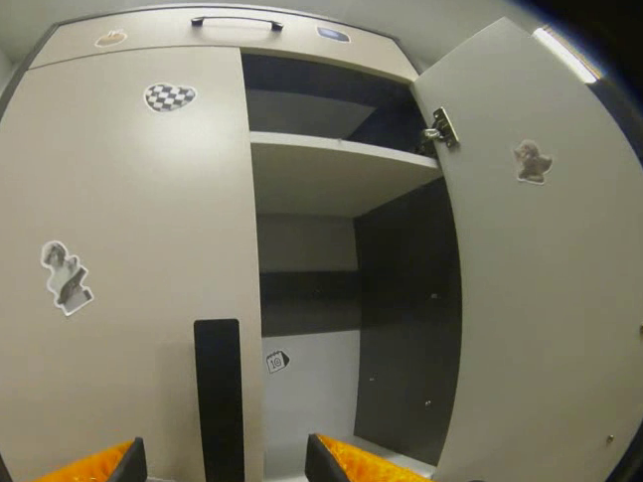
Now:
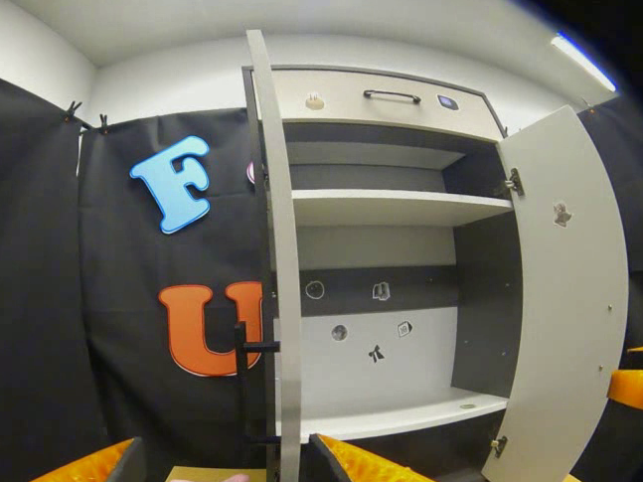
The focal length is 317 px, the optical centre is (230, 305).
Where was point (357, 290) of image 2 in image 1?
hidden
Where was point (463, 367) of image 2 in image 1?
[367, 415]
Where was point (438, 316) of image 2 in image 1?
[332, 343]
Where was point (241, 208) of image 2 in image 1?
hidden
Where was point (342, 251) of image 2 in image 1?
hidden
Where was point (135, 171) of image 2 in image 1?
out of view
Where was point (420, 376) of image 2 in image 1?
[301, 422]
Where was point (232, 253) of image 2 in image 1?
hidden
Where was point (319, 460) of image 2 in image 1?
on the gripper
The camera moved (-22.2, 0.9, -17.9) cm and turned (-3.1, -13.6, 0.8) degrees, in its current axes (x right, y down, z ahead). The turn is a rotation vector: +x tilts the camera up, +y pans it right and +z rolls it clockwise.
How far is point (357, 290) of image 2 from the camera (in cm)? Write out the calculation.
In image 1: hidden, so can't triangulate
Depth by eye ≈ 67.7 cm
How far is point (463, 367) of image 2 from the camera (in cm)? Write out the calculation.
In image 1: (367, 415)
Lens distortion: too large to triangulate
Depth by eye ≈ 61.5 cm
